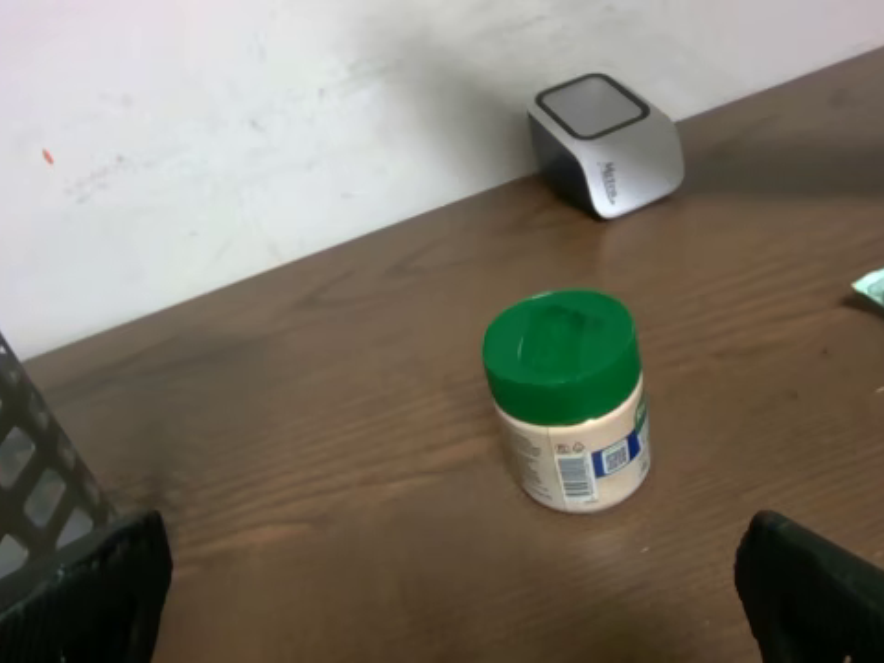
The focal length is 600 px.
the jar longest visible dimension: 4 inches
